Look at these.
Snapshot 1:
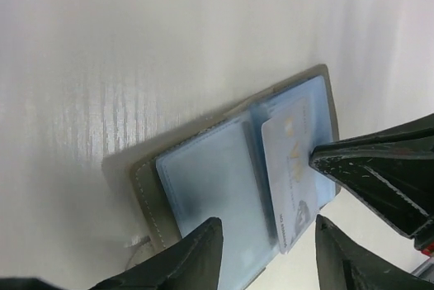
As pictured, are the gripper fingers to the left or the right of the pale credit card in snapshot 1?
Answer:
left
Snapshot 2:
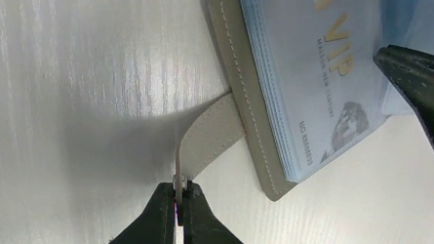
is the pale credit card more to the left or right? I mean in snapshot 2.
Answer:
right
